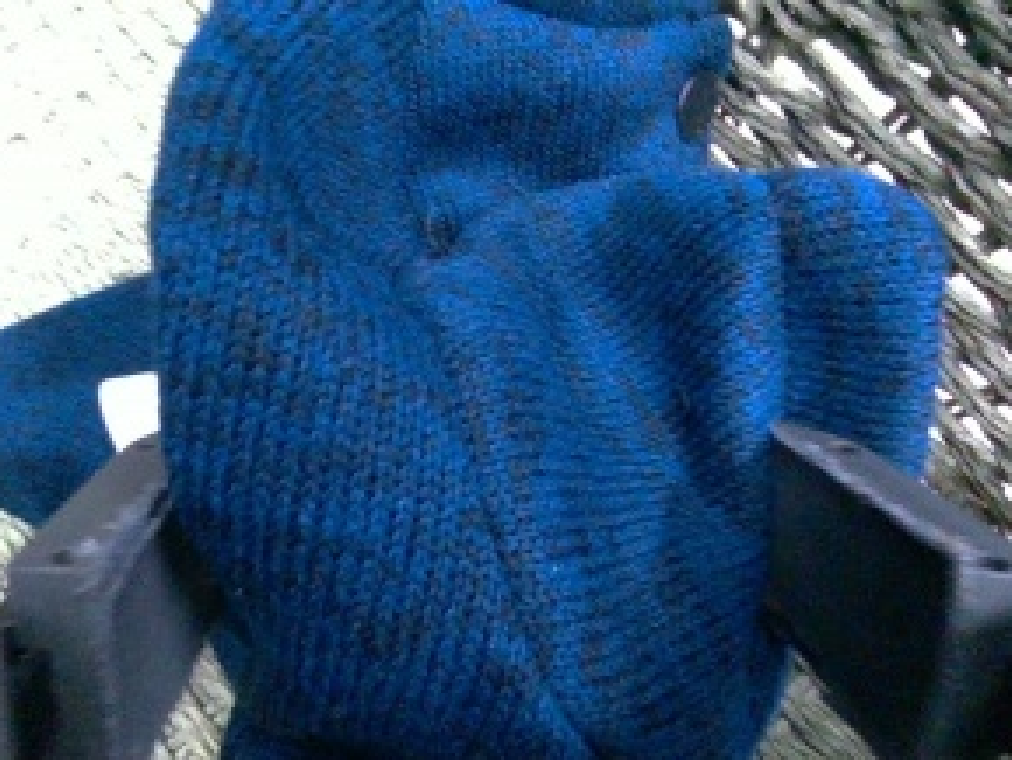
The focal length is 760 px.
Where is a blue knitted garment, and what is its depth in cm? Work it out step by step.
Position in the image: (506, 316)
Edge pixels: (162, 418), (929, 418)
Size in the image = 929 − 162 = 767 px
True size ≈ 8.5 cm
Distance = focal length × true size / size in the image = 760 × 8.5 / 767 = 8.4 cm
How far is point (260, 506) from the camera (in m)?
0.072
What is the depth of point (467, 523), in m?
0.074
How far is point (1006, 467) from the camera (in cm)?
16.5
